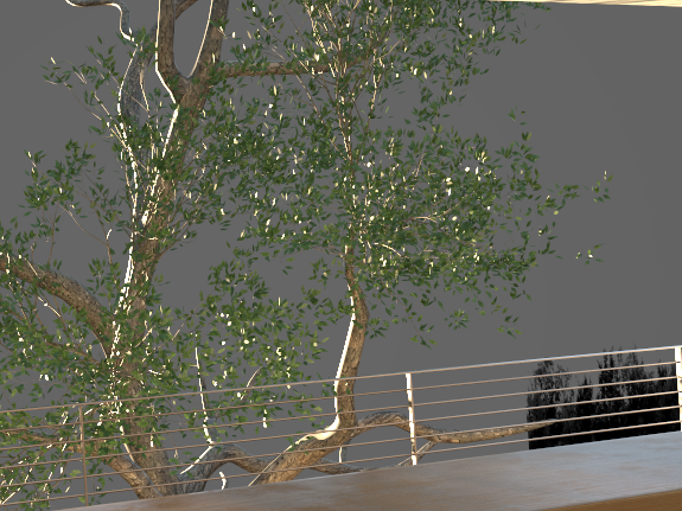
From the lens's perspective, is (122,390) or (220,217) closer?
(122,390)

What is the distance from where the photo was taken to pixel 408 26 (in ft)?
28.9

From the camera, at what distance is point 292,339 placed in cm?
840

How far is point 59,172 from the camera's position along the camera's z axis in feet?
28.0

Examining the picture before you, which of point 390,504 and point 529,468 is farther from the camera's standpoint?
point 529,468

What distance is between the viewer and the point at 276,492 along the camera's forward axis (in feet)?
3.57

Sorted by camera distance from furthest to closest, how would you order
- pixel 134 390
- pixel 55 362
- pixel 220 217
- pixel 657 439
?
pixel 134 390
pixel 220 217
pixel 55 362
pixel 657 439

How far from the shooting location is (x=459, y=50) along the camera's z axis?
921 centimetres

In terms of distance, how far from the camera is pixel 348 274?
10.0 metres

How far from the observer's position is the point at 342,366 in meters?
10.7

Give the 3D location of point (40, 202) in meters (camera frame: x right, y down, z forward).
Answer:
(-2.31, -0.41, 8.06)

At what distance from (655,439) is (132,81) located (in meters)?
14.3

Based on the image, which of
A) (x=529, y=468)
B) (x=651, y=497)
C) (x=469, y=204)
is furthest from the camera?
(x=469, y=204)

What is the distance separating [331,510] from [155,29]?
15.0 meters

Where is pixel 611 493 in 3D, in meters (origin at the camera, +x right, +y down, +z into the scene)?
(0.25, 0.22, 0.97)

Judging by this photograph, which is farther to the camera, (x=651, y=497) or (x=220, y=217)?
(x=220, y=217)

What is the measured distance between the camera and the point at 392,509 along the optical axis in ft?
3.16

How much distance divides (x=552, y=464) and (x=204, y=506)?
0.38 metres

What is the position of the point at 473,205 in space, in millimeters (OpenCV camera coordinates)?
(931, -347, 7355)

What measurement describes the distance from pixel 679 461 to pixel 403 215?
7.80 meters

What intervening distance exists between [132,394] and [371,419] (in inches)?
119

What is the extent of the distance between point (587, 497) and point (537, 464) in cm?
20

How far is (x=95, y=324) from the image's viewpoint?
504 inches
